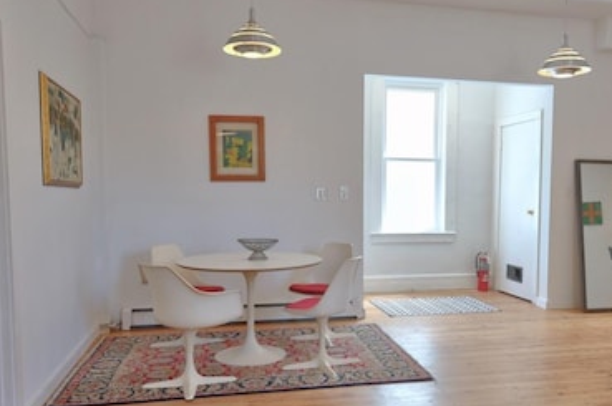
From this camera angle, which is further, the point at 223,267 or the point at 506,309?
the point at 506,309

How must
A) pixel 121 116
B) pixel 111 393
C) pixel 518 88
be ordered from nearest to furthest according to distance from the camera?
pixel 111 393
pixel 121 116
pixel 518 88

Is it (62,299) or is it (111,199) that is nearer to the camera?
(62,299)

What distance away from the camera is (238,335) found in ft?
15.0

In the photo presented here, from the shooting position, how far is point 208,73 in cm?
499

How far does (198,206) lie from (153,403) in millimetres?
2102

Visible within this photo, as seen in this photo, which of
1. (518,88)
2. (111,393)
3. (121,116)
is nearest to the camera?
(111,393)

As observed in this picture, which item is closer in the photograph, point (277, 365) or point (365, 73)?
point (277, 365)

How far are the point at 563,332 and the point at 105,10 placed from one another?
466 centimetres

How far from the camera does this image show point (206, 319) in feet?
10.8

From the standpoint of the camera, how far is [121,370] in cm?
376

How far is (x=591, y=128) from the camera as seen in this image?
5565 mm

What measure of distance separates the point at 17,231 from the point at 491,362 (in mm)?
3018

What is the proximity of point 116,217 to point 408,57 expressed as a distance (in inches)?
116

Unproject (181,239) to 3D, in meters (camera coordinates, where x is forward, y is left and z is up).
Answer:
(4.97, 1.06, -0.32)

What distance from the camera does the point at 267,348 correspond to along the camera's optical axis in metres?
4.11

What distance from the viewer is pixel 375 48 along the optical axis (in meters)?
5.19

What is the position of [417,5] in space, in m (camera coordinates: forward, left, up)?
(5.26, -1.04, 1.81)

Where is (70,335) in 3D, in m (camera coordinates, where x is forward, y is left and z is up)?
(3.88, 1.56, -0.89)

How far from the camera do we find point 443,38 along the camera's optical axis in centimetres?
530

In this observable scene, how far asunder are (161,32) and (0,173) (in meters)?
2.52

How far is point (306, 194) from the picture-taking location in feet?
16.7

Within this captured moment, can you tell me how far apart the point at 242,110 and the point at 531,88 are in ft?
10.1
